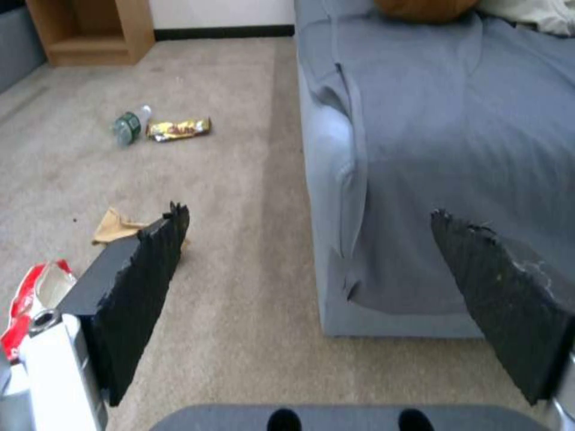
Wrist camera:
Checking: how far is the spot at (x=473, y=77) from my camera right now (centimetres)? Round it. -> The spot at (x=473, y=77) sits about 37 centimetres away.
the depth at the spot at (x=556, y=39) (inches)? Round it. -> Maybe 19 inches.
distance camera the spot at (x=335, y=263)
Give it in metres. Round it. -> Estimated at 0.42 metres.
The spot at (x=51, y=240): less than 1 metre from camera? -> yes
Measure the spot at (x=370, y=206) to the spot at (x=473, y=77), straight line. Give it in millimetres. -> Around 207 millimetres.
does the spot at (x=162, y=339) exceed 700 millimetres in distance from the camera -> no
